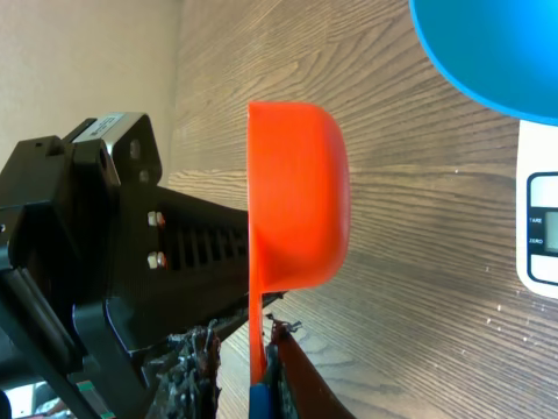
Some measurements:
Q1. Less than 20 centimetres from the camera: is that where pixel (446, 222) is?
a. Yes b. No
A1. b

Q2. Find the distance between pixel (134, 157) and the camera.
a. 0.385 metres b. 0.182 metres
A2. b

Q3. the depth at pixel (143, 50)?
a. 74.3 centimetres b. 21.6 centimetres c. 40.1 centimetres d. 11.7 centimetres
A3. a

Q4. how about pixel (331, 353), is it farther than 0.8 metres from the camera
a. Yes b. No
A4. b

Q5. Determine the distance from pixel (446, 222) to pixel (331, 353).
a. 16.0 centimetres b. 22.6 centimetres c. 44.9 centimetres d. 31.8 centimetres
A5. a

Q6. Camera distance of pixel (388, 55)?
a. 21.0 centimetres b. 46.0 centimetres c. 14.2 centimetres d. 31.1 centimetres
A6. d

